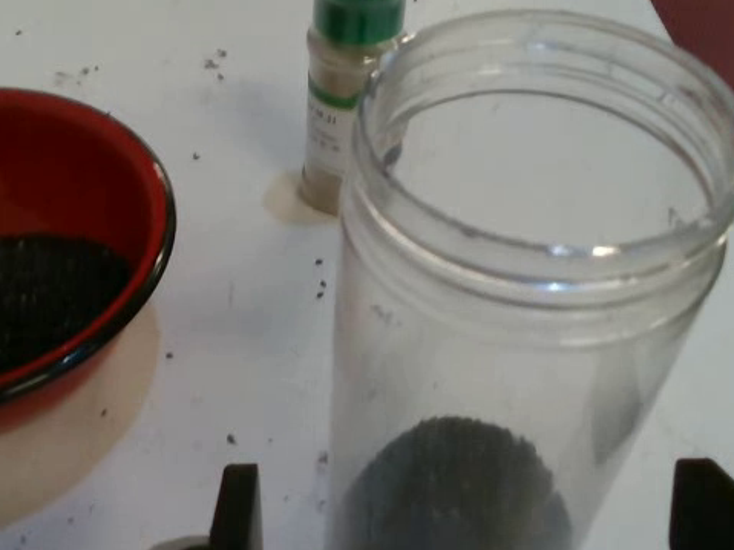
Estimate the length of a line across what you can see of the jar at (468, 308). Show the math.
Actual size ≈ 6.0 cm
Endpoints: (340, 251), (658, 392)
Apparent size = √((658 − 340)² + (392 − 251)²) = 348 px
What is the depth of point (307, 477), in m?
0.311
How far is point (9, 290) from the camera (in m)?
0.311
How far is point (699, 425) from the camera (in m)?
0.321
